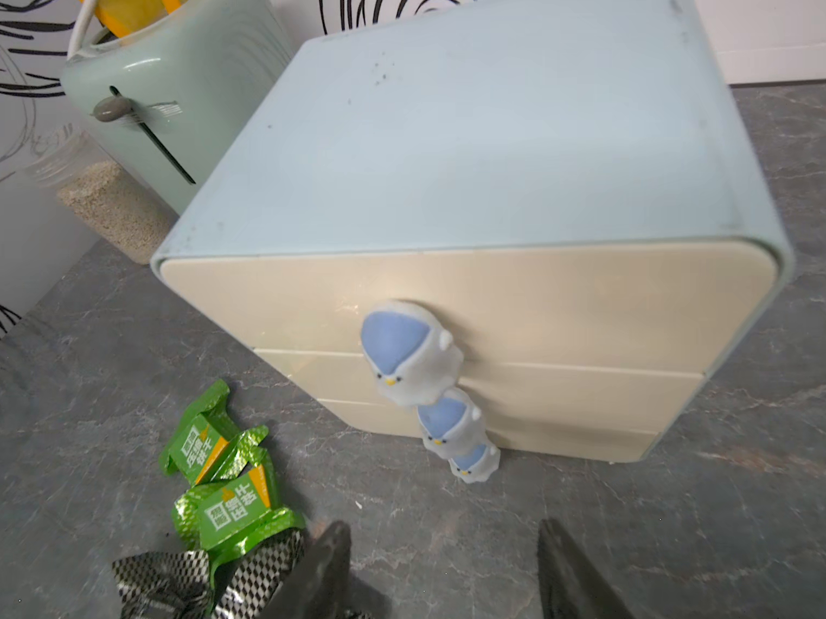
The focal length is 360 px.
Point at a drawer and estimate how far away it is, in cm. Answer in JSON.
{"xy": [469, 167], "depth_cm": 9.7}
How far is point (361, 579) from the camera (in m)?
0.202
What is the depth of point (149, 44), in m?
0.262
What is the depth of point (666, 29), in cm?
10.8
